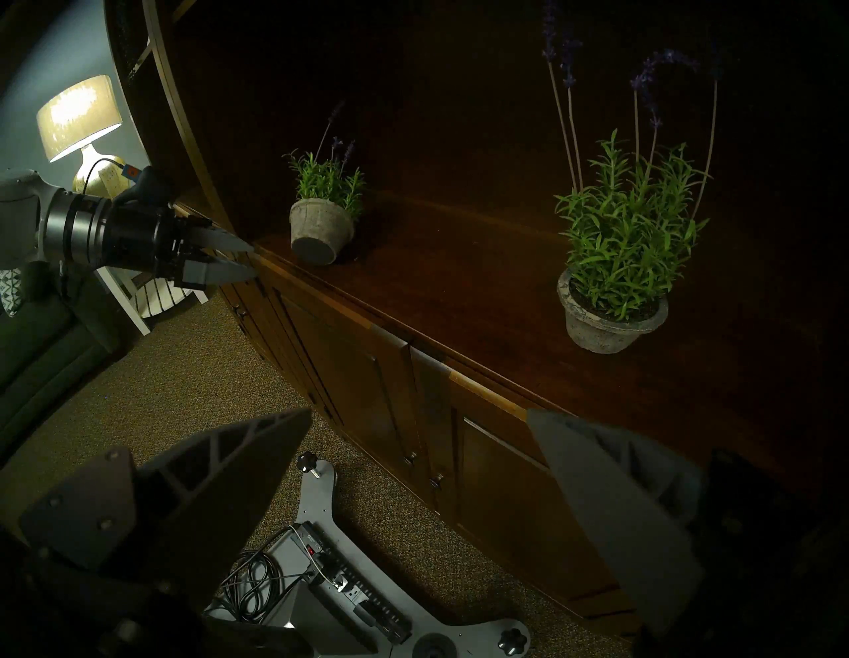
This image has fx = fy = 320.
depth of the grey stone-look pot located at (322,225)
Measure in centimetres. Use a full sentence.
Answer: The z-distance from the camera to the grey stone-look pot located at (322,225) is 43.9 centimetres.
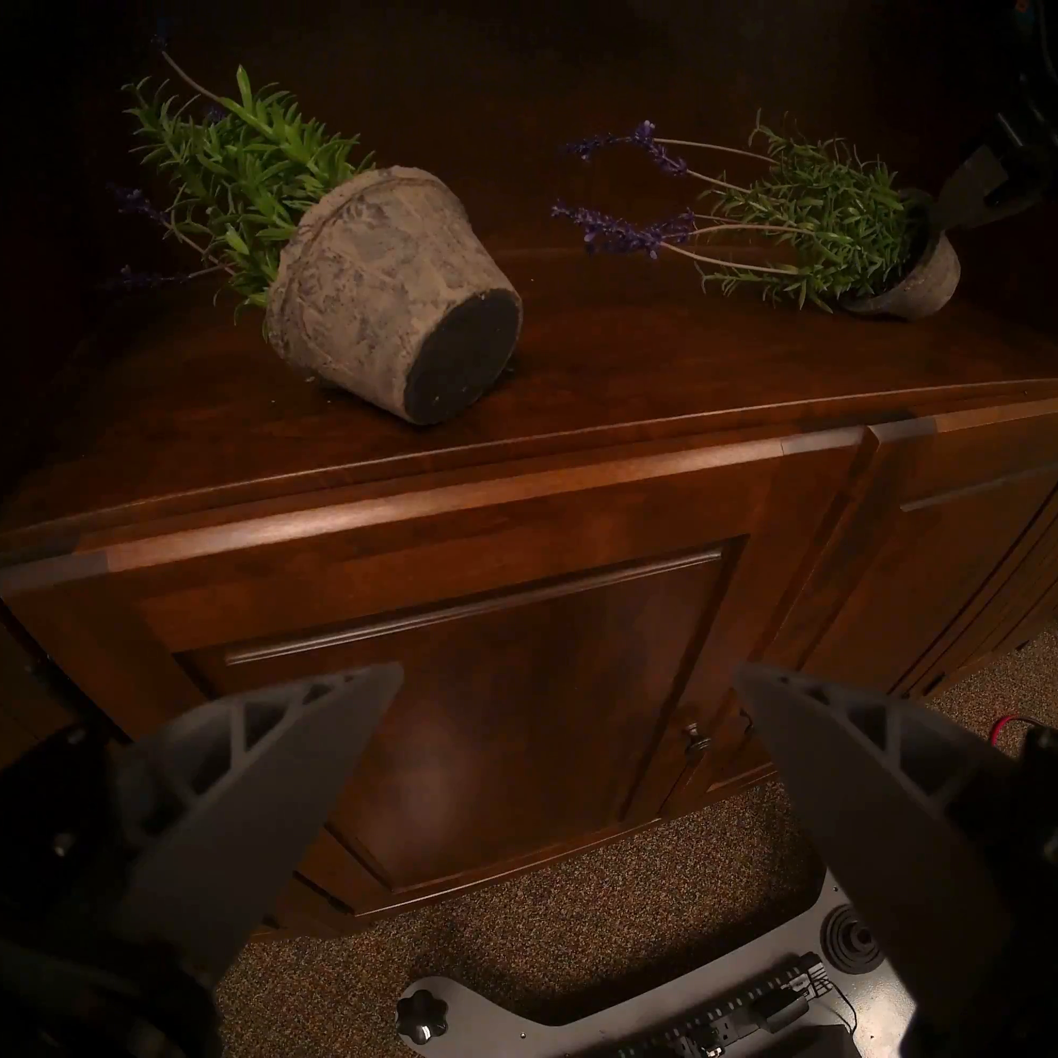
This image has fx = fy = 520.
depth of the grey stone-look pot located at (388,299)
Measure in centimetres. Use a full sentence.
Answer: The z-distance from the camera to the grey stone-look pot located at (388,299) is 16.8 centimetres.
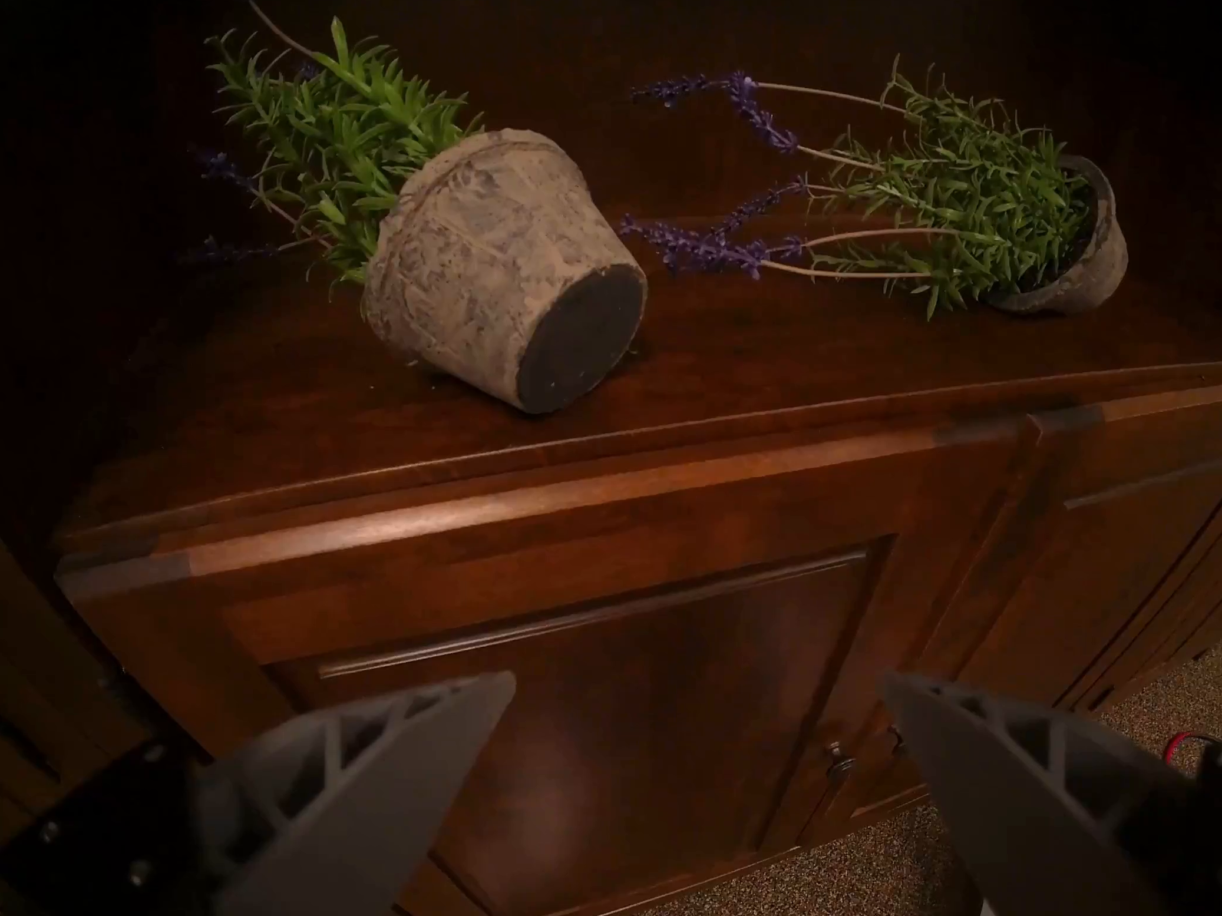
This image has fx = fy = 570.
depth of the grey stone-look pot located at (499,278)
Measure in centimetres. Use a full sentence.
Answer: The z-distance from the camera to the grey stone-look pot located at (499,278) is 16.9 centimetres.
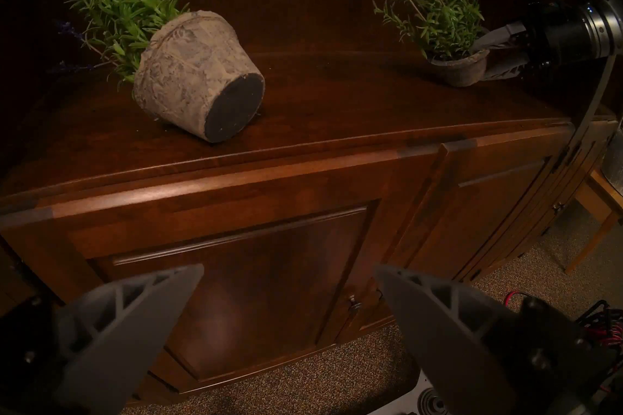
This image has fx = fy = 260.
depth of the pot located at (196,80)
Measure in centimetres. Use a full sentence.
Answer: The z-distance from the camera to the pot located at (196,80) is 16.8 centimetres.
